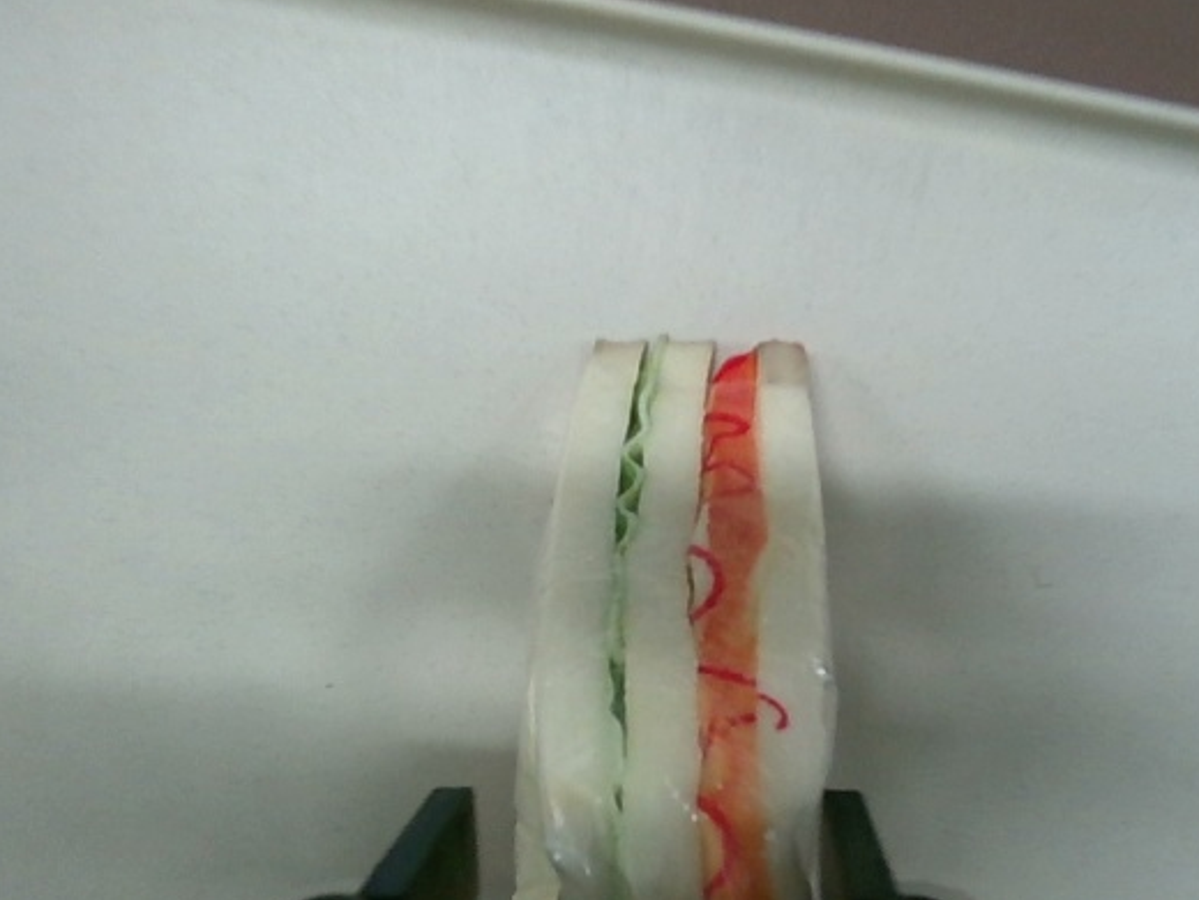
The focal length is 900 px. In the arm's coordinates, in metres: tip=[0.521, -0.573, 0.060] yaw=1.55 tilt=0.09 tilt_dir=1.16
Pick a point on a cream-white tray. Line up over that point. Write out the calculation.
Cream-white tray: at (252, 386)
Spot straight below the gripper: (652, 824)
Gap right in the picture ≈ -0.083 m
Gap up in the picture ≈ 0.079 m
Picture right, in the arm's axes = (cos(yaw), sin(yaw)) = (cos(1.55), sin(1.55)) = (0.021, 1.000)
Picture up, in the arm's axes = (-sin(yaw), cos(yaw)) = (-1.000, 0.021)
Move = gap right * picture right + gap up * picture up = -0.083 * (0.021, 1.000) + 0.079 * (-1.000, 0.021) = (-0.081, -0.081) m
Goal = tip + move = (0.521, -0.573) + (-0.081, -0.081) = (0.440, -0.654) m
Distance to move = sqrt((-0.081)^2 + (-0.081)^2) = 0.115 m
Already lined up (within 0.02 m)? 0.115 >= 0.02, so no
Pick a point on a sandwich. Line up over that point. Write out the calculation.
Sandwich: at (674, 735)
Spot straight below the gripper: (652, 824)
Gap right in the picture ≈ 0.003 m
Gap up in the picture ≈ 0.026 m
Picture right, in the arm's axes = (cos(yaw), sin(yaw)) = (cos(1.55), sin(1.55)) = (0.021, 1.000)
Picture up, in the arm's axes = (-sin(yaw), cos(yaw)) = (-1.000, 0.021)
Move = gap right * picture right + gap up * picture up = 0.003 * (0.021, 1.000) + 0.026 * (-1.000, 0.021) = (-0.026, 0.004) m
Goal = tip + move = (0.521, -0.573) + (-0.026, 0.004) = (0.495, -0.569) m
Distance to move = sqrt((-0.026)^2 + 0.004^2) = 0.026 m
Already lined up (within 0.02 m)? 0.026 >= 0.02, so no
